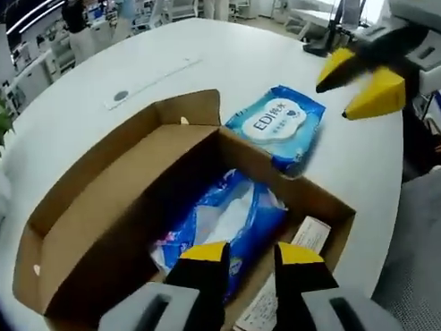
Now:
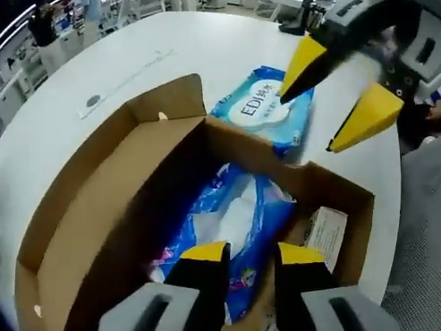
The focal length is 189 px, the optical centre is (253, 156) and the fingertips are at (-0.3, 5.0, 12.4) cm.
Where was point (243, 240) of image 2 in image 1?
[236, 233]
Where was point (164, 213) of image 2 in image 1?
[172, 203]
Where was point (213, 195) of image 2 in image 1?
[218, 194]
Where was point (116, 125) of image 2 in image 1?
[141, 123]
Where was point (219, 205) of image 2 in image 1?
[220, 202]
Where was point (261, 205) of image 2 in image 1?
[255, 207]
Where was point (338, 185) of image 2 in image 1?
[326, 200]
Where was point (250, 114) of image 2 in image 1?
[261, 129]
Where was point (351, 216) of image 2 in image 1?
[333, 229]
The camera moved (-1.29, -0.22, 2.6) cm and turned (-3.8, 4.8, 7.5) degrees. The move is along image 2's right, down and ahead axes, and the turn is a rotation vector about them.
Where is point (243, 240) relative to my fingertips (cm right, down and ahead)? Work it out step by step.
Match in image 1: (236, 233)
Lens distortion: small
With the camera's turn undone = (236, 233) rotated by (3.8, -4.8, -7.5) degrees = (230, 222)
Disparity in y = 222 - 240 = -18 px
Pixels from centre = 222 - 156 = 66 px
Depth = (focal length * move down - pixels from centre * move ahead) / disparity = (189 * (-0.22) - 66 * 2.6) / (-18) = (-41.58 - 171.6) / (-18) = -213.18 / (-18) = 11.8 cm
Right of the camera ≈ -0.6 cm
Down from the camera ≈ 5.7 cm
Offset = (right, down, depth) - fingertips = (-0.6, 5.7, 11.8) - (-0.3, 5.0, 12.4) = (-0.3, 0.7, -0.6) cm
Would closing now pinch that exact spot? yes
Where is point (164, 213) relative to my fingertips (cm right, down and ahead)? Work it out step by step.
Match in image 1: (172, 203)
Lens distortion: too large to triangulate
Depth ≈ 13.6 cm
Right of the camera ≈ -7.2 cm
Down from the camera ≈ 4.6 cm
Offset = (right, down, depth) - fingertips = (-7.2, 4.6, 13.6) - (-0.3, 5.0, 12.4) = (-6.9, -0.4, 1.2) cm
Would closing now pinch that exact spot? no
